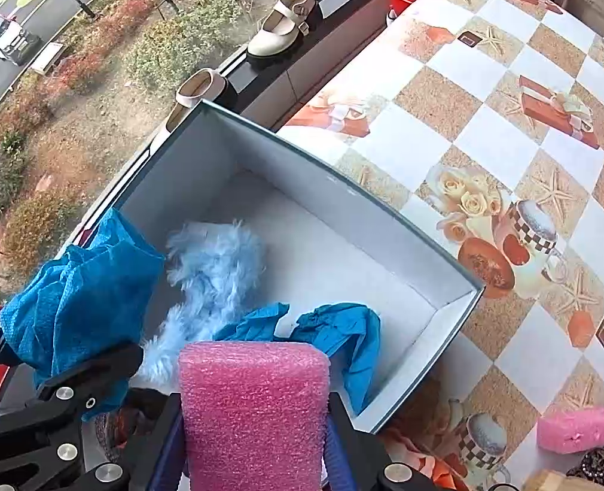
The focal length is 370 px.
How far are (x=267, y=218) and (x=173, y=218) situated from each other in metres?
0.07

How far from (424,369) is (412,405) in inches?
3.94

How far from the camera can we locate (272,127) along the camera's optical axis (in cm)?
96.7

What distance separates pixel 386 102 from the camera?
31.5cm

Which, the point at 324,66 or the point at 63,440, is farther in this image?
the point at 324,66

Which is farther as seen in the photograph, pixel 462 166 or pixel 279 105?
pixel 279 105

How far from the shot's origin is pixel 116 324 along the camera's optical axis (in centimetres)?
13.7

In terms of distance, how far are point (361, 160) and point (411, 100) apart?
8.1cm

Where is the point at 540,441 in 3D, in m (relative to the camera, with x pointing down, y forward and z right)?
(0.139, 0.214, 0.193)

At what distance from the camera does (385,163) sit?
0.30m

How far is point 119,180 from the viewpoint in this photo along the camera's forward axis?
0.78 meters

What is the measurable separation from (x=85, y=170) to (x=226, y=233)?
1647 millimetres

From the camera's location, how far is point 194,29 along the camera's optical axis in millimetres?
1677

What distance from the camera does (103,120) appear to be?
1602mm

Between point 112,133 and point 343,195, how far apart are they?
5.632 ft

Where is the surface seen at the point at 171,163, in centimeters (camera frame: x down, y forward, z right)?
(-5.7, 23.5, -8.6)

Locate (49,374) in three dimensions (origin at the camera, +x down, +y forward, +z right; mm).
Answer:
(52, 123, -107)

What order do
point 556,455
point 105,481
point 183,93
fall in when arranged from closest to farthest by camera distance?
point 105,481 → point 556,455 → point 183,93

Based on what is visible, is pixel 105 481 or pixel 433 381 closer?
pixel 105 481

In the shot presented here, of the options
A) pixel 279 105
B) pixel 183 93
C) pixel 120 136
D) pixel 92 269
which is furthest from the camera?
pixel 120 136

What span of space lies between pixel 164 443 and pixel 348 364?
0.581 ft

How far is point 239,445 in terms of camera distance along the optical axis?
0.10 meters

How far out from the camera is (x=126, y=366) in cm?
13.8
